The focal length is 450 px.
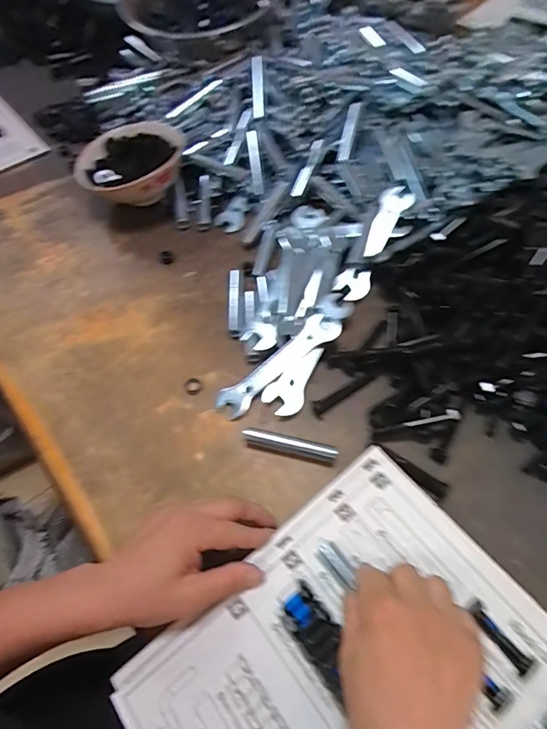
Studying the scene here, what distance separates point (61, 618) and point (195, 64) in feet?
2.553

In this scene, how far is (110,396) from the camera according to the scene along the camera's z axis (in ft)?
1.530

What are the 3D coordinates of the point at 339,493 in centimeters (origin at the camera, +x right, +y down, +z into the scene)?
(5.8, 11.4, 39.7)

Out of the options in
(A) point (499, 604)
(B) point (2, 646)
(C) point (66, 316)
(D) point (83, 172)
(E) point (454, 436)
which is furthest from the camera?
(D) point (83, 172)

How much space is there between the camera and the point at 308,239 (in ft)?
1.776

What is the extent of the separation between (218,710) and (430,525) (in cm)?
21.1

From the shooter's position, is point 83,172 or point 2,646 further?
point 83,172

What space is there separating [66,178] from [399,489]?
2.050ft

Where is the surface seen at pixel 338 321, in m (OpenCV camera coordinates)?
(0.071, -0.047, 0.493)

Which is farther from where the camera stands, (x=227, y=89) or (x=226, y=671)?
(x=227, y=89)

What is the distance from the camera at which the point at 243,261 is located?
571mm

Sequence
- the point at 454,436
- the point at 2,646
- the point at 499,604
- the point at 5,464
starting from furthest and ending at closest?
the point at 5,464, the point at 454,436, the point at 499,604, the point at 2,646

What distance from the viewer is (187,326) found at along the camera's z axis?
1.719ft

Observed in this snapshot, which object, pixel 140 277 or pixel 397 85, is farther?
pixel 397 85

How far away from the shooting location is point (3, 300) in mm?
551

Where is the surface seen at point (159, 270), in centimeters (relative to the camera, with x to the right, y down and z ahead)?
(-14.3, -11.8, 56.6)

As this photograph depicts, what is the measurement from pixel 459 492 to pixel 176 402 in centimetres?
28.8

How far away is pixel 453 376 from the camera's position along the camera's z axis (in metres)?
0.444

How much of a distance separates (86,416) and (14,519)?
66.6cm

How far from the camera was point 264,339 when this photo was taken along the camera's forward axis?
491 mm

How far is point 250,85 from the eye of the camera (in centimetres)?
65.0

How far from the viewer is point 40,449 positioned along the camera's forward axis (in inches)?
17.16

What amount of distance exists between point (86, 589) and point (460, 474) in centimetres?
33.2
